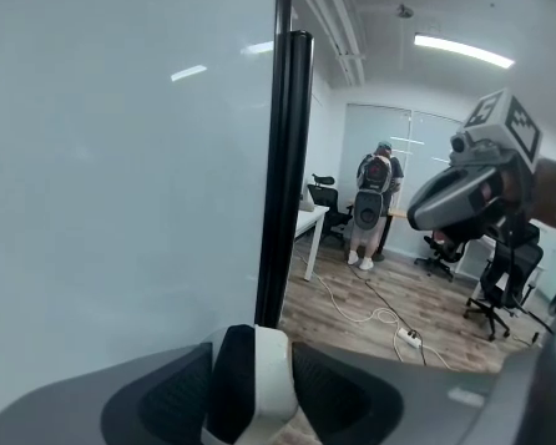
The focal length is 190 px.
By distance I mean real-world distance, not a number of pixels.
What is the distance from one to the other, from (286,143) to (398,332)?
1808 mm

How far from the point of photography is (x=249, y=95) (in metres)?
0.101

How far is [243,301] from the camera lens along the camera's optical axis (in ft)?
0.469

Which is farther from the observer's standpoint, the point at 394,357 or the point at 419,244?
the point at 419,244

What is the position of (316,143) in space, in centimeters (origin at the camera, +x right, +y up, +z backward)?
(56.5, 114.6, -272.5)

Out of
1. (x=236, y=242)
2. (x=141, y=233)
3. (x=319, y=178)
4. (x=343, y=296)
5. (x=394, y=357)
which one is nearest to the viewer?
(x=141, y=233)

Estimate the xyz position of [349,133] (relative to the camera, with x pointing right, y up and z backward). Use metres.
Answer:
(1.253, 1.540, -3.161)

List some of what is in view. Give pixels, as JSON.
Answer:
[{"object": "eraser", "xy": [248, 398]}]

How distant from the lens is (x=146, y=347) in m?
0.063

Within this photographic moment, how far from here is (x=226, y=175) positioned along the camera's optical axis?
0.098 meters

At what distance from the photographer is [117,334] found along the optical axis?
5.0 centimetres

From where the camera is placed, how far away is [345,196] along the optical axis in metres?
3.336

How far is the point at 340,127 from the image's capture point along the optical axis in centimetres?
315.1

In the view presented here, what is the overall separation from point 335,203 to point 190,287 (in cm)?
281.6

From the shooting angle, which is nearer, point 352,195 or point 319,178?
point 319,178

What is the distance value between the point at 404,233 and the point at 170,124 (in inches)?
137.39

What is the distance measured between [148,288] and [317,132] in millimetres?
3028

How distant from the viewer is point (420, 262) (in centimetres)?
275.0
